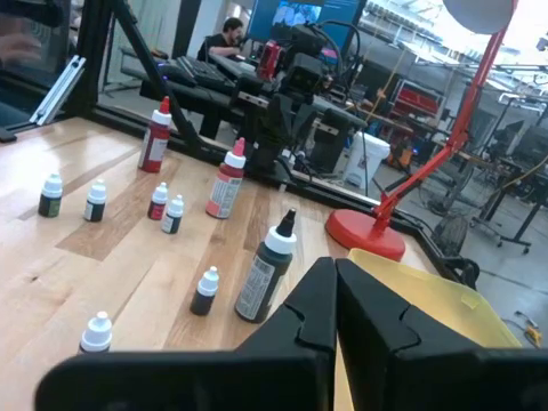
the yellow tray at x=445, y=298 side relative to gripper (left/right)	right
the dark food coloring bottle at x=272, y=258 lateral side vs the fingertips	left
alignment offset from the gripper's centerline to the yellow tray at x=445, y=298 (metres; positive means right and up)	0.18, -0.22
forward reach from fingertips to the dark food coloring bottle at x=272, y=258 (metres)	0.20
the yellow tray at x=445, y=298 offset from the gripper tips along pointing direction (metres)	0.31
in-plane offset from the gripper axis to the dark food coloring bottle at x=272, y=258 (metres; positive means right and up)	-0.03, -0.11
